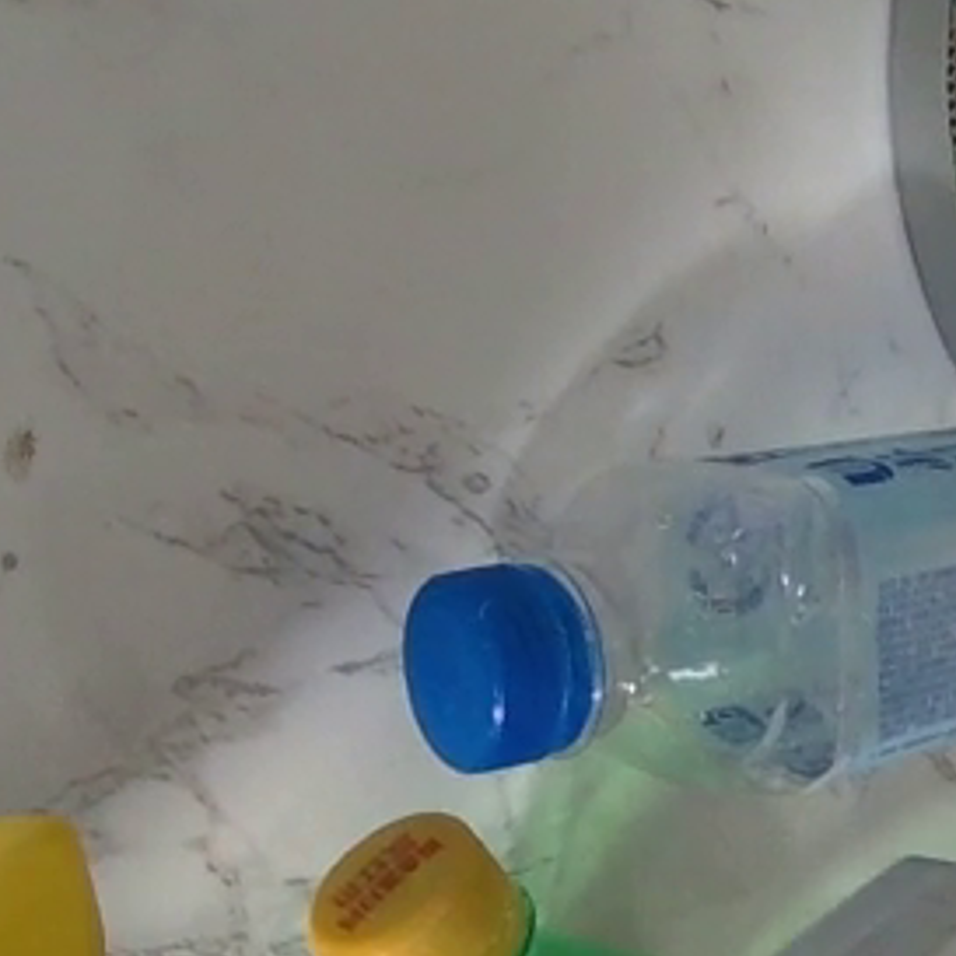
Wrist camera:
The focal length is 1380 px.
Query: Tell me if the blue cap is wider than 2 in.
Result: Nope
Query: Checking: how far is the blue cap from my camera right now? I need it in inches. Number only.
Result: 8.1
